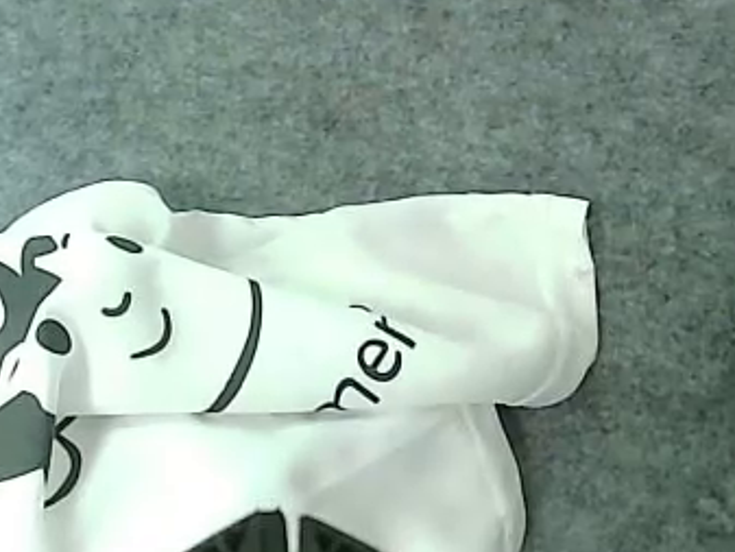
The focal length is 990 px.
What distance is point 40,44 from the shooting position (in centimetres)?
36.3

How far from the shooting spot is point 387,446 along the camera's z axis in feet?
0.87

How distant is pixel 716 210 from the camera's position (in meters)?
0.32

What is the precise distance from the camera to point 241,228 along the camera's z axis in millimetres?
321

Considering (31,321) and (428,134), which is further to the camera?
(428,134)

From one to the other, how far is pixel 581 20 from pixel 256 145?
0.382 ft

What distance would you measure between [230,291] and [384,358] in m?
0.05

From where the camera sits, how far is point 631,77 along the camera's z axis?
33.7 cm

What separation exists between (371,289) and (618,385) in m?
0.08

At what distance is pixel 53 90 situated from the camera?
0.36 metres

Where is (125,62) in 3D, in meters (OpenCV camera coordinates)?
(-0.086, -0.075, 0.357)

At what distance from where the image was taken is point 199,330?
260 millimetres

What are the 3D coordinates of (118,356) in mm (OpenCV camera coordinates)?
(-63, 20, 249)

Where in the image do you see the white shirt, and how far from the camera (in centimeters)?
[304, 319], 26.9 centimeters

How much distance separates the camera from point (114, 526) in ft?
0.79

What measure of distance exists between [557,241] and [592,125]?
4.6 centimetres
